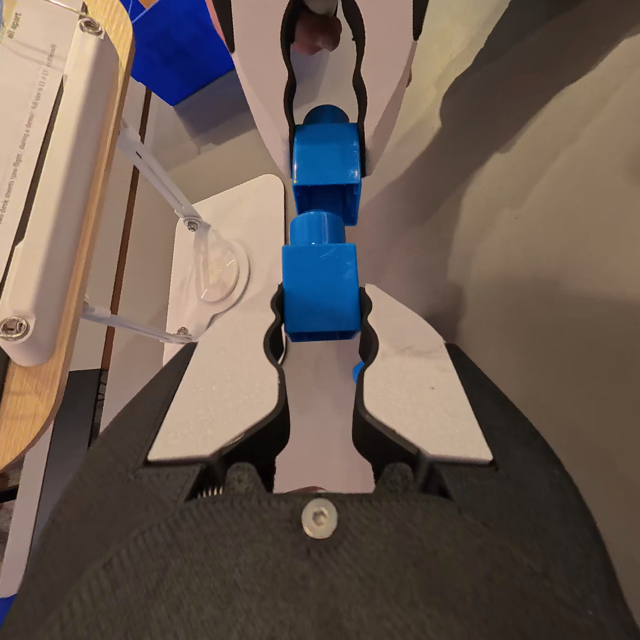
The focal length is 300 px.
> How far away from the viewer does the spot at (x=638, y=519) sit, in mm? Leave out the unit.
160
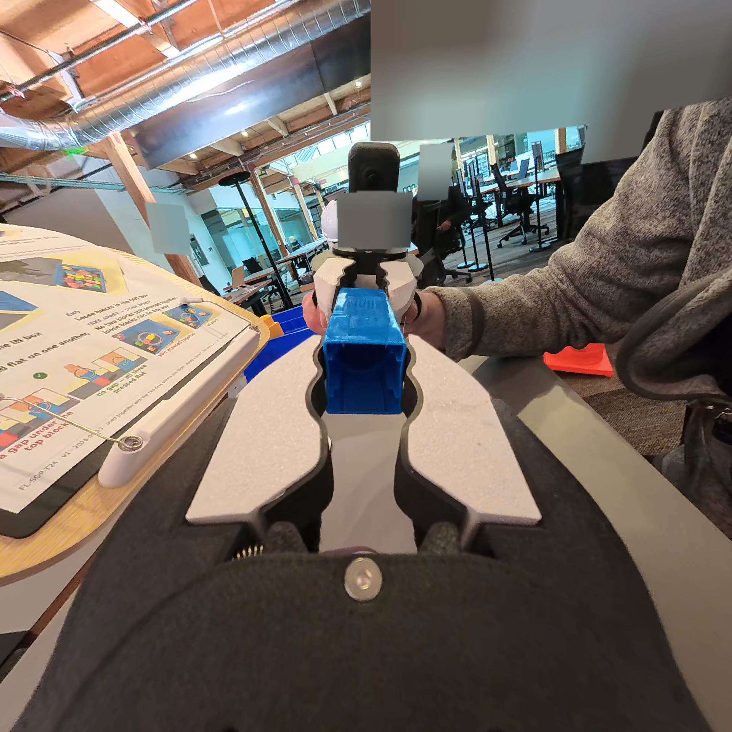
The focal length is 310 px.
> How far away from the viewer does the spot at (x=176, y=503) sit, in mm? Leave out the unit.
64
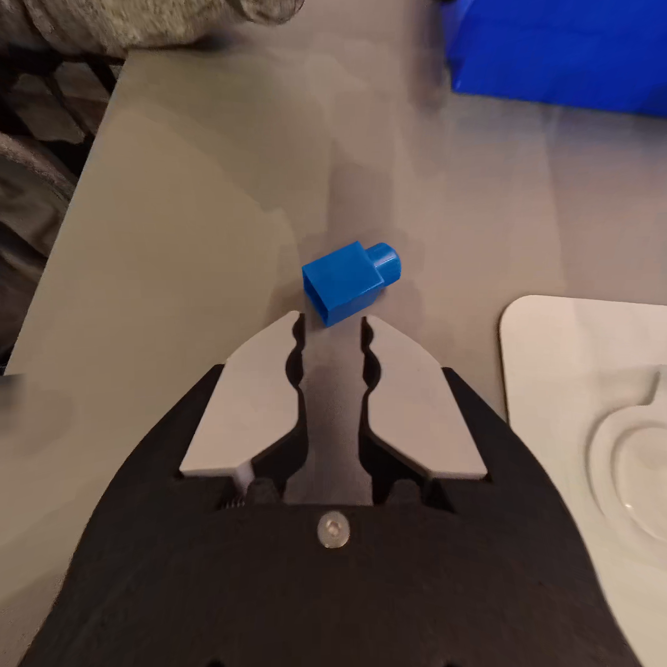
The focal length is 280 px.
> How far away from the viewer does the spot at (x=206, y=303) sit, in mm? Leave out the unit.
181
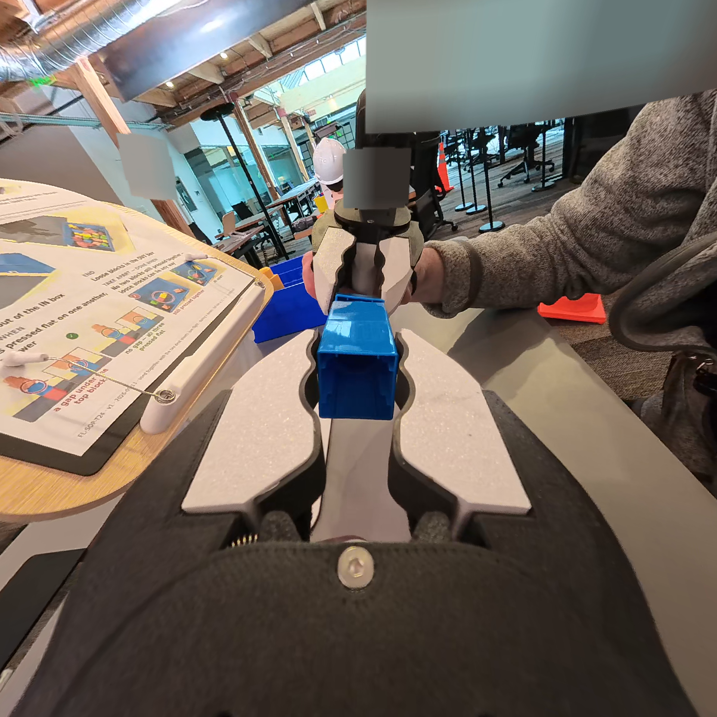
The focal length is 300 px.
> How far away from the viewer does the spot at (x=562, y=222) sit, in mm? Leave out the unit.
378
